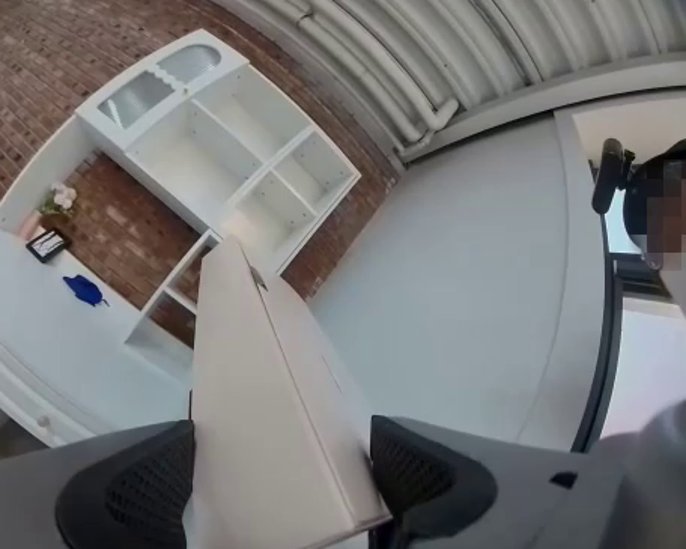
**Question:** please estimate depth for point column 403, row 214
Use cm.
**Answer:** Roughly 130.4 cm.

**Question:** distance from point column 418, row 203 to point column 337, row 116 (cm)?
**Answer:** Roughly 78.9 cm.

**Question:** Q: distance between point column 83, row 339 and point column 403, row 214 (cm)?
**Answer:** Roughly 151.2 cm.

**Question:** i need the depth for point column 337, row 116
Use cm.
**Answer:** Roughly 141.4 cm.

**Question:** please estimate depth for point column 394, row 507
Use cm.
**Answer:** Roughly 5.8 cm.

